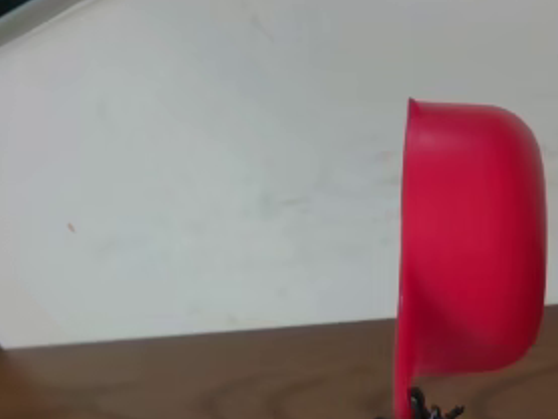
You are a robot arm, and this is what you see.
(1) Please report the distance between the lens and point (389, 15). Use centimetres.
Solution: Approximately 44.9 centimetres.
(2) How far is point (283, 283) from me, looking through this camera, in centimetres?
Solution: 65.9 centimetres.
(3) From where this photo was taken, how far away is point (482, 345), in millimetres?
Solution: It's 98 millimetres away.
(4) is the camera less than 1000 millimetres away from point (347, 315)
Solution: yep
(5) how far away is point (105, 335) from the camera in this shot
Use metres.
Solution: Looks like 0.883 metres.
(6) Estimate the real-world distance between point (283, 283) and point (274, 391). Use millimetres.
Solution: Close to 108 millimetres.
